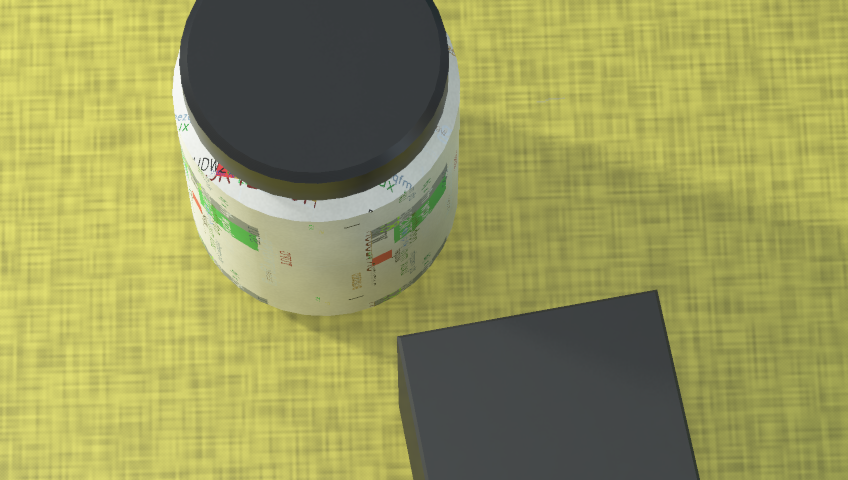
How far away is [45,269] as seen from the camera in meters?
0.909

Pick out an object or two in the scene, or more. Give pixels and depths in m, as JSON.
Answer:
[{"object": "jar", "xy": [319, 145], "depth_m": 0.819}]

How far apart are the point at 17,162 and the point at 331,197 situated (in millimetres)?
125

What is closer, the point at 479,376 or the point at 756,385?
the point at 479,376

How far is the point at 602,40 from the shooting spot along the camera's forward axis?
3.053ft

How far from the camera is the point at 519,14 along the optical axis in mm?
933

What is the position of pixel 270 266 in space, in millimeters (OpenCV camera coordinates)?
(-38, 7, 869)

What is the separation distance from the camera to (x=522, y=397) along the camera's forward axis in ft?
2.745

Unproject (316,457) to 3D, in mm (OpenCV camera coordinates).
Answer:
(-27, 55, 891)

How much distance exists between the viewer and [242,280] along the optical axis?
0.892m

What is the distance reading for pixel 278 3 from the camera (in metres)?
0.832

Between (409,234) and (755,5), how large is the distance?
0.426 ft

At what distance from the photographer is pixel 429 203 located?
85.9cm

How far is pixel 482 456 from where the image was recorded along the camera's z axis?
0.832m

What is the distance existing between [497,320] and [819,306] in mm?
104

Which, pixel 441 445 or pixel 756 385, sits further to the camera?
pixel 756 385

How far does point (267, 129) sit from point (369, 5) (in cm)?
3.9

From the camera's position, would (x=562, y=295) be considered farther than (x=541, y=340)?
Yes
